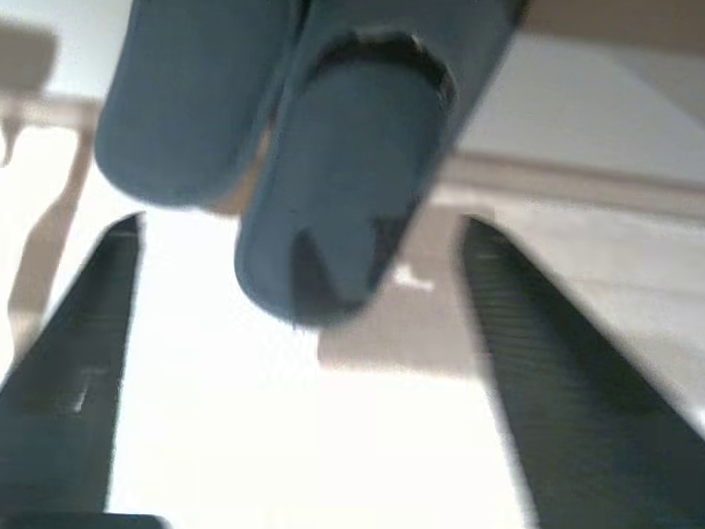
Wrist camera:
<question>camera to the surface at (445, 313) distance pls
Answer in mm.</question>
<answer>Around 402 mm.</answer>
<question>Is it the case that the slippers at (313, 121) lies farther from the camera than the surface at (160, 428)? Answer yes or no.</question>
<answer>No</answer>
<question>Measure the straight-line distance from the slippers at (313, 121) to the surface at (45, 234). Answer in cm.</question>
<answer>Looks like 20.3 cm.</answer>
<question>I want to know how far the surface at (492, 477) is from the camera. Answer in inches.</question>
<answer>15.7 in from the camera.</answer>
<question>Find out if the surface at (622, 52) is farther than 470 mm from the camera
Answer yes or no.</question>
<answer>No</answer>
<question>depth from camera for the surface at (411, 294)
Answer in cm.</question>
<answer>Around 39.9 cm.</answer>
